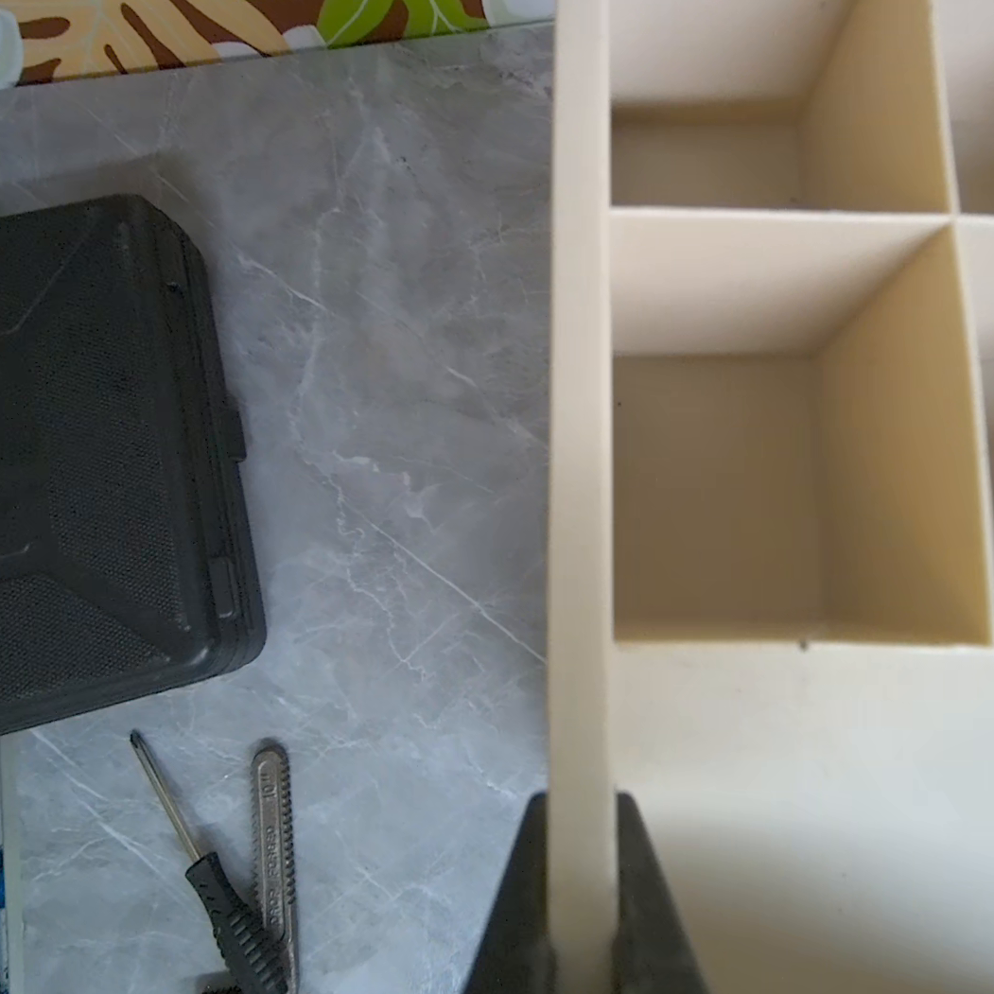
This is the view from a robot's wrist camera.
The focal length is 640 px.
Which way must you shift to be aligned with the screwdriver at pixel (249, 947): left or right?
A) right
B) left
B
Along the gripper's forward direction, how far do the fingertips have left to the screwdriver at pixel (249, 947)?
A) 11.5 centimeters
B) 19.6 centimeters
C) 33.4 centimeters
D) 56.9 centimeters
A
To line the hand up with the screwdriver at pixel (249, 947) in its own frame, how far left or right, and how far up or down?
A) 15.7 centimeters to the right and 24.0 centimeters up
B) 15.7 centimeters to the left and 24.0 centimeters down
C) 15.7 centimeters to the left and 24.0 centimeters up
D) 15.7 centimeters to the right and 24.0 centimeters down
B
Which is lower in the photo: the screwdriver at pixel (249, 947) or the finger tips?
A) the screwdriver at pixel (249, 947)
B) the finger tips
A
